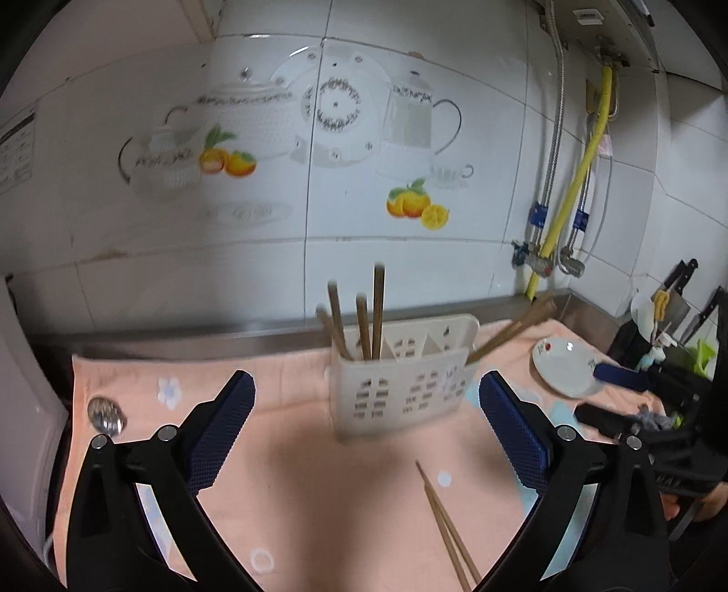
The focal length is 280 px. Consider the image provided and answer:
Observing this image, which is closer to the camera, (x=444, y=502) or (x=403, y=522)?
(x=403, y=522)

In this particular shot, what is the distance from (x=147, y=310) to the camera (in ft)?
0.93

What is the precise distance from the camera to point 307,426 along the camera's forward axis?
34.0 cm

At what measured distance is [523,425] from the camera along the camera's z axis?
0.234 feet

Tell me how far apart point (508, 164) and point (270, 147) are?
0.35 metres

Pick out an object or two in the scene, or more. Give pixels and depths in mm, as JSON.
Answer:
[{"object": "white perforated plastic utensil holder", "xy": [401, 387], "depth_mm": 296}, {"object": "peach-coloured towel", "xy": [282, 477], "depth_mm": 264}]

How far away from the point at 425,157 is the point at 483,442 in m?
0.40

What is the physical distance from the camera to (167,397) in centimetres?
29.3

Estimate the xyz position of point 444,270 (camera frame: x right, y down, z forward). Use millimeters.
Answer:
(120, -37, 421)

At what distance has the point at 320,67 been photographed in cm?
23.0

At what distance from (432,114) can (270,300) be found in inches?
12.53

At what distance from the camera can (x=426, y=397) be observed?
0.32 m

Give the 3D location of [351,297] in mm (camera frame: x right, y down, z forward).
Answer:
(-21, 4, 385)

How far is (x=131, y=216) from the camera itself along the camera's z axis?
8.97 inches

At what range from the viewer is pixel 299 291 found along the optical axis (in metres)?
0.35

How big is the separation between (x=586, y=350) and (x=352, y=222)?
56.8cm

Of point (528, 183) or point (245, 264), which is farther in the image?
point (528, 183)

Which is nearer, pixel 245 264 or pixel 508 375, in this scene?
pixel 245 264
